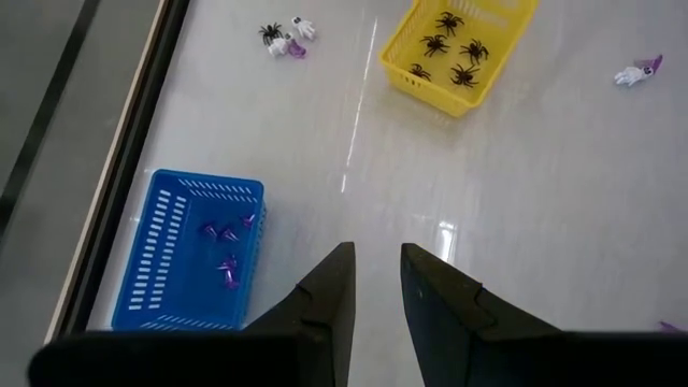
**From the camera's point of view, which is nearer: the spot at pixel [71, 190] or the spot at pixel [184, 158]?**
It looks like the spot at pixel [184, 158] is nearer.

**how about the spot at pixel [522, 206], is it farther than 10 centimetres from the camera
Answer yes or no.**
yes

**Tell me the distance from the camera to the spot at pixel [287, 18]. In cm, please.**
About 43.7 centimetres.

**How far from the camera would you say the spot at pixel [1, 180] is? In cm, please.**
The camera is 135.2 centimetres from the spot at pixel [1, 180].

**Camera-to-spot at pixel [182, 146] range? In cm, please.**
Maybe 40.5 centimetres.

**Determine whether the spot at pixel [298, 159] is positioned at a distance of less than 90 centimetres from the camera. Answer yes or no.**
yes

